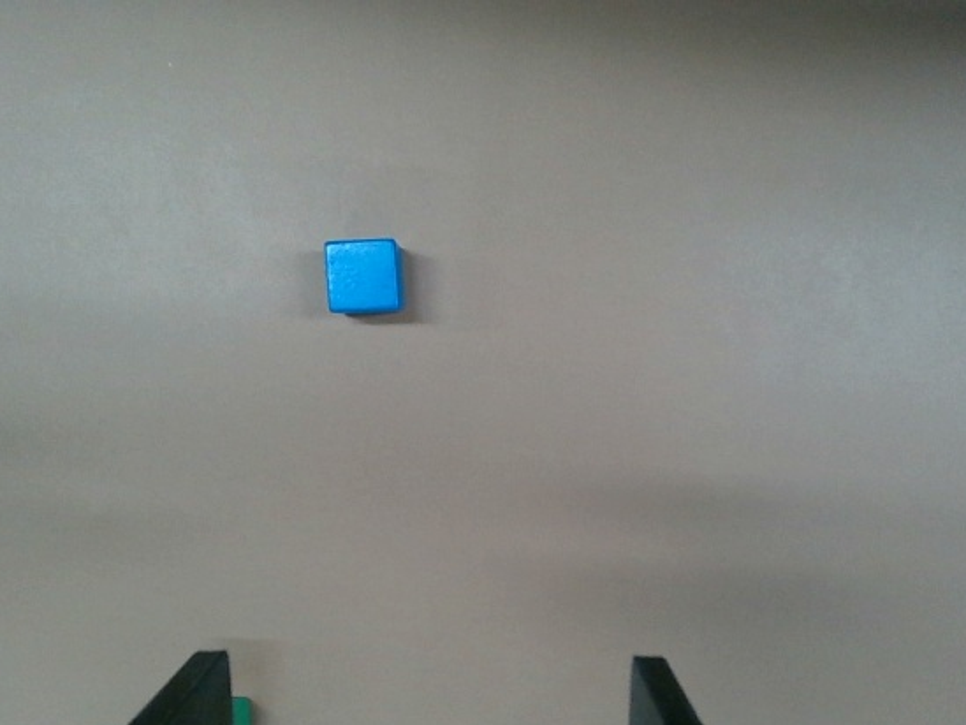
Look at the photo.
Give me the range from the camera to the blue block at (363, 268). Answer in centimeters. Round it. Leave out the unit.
48

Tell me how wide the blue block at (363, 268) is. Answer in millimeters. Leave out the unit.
52

